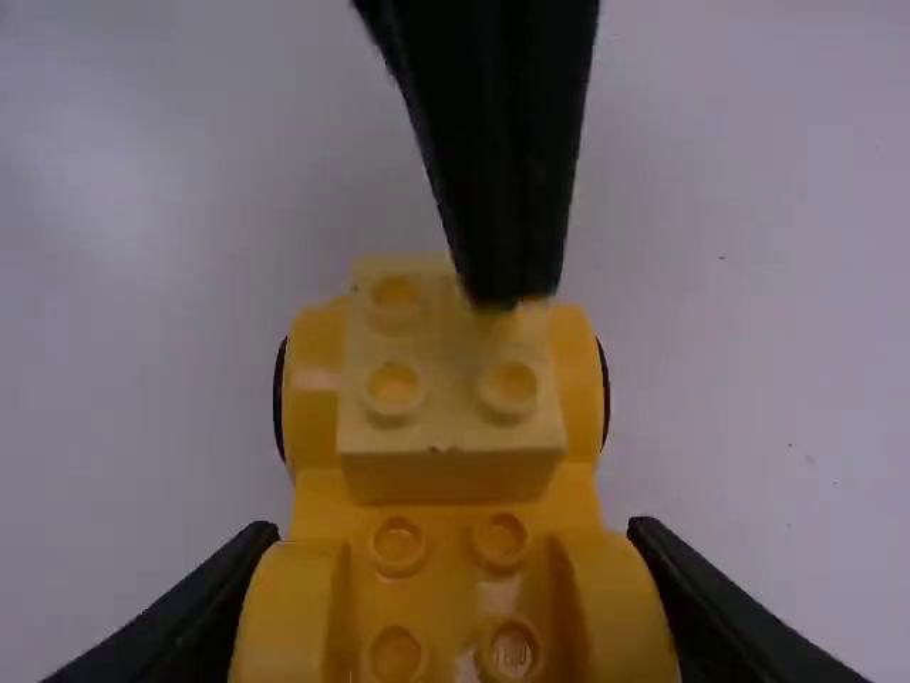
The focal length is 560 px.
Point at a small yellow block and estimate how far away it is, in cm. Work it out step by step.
Pixel: (450, 416)
Endpoints: (341, 380), (555, 380)
Apparent span = 555 - 341 = 214 px
Real span ≈ 3.2 cm
Depth = focal length × real span / apparent span = 560 × 3.2 / 214 = 8.4 cm
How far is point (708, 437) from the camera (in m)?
0.123
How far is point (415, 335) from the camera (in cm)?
8.6
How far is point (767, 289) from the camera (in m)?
0.152
